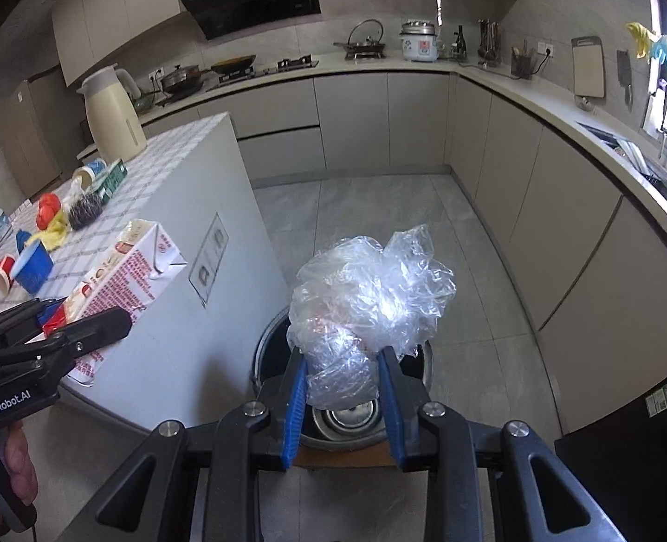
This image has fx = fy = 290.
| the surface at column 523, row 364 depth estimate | 91.9 cm |
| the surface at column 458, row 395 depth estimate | 89.6 cm |
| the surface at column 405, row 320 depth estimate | 12.3 cm |
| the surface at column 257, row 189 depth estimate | 200.6 cm |
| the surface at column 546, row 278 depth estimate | 85.4 cm |
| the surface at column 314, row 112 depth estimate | 156.9 cm |
